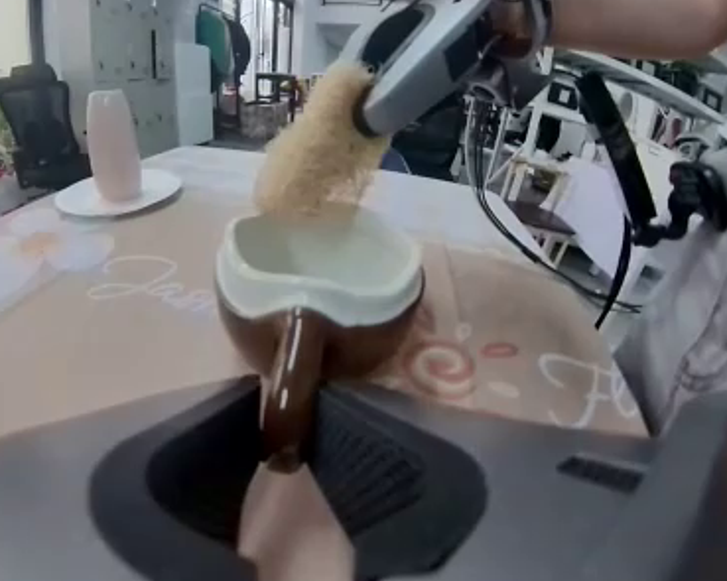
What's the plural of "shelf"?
Shelves
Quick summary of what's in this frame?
One gripper holds a brown mug with a white interior by its handle while another gripper holds a fuzzy tan scrubber over it, on a table with a patterned cloth in a cluttered workspace.
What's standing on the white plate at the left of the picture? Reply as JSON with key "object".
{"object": "pale pink vase-like item"}
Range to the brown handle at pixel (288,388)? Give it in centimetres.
10.2
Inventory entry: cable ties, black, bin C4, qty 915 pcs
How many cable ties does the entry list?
915 pcs
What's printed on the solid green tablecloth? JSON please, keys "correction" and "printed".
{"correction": "the tablecloth is tan/brown and patterned, not solid green", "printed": "white script lettering, a flower and a reddish swirl"}
